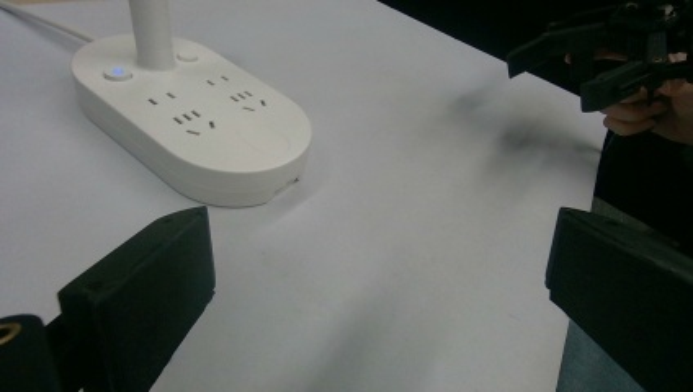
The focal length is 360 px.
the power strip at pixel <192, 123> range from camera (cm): 21
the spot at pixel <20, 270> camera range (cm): 16
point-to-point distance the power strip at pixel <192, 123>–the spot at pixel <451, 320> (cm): 19
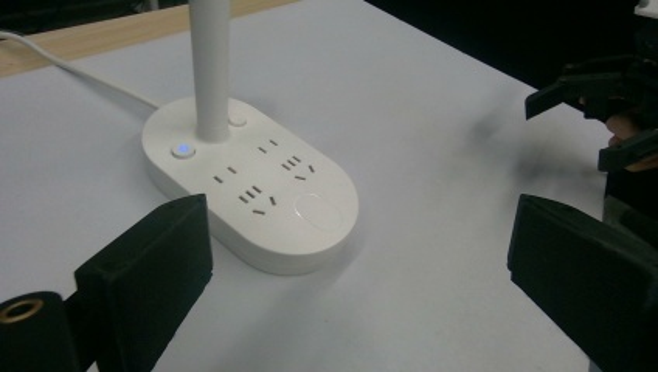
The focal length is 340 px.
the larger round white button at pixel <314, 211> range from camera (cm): 23
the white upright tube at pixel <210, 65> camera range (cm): 21
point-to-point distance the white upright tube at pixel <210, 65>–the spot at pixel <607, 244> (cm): 21
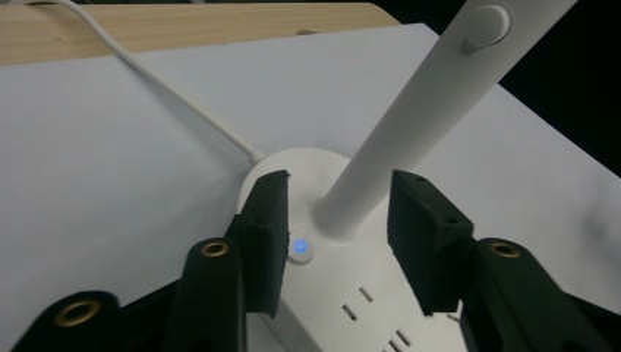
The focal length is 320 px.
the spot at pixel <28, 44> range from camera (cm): 23
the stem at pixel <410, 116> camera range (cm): 11
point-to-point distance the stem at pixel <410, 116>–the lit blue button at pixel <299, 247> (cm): 8
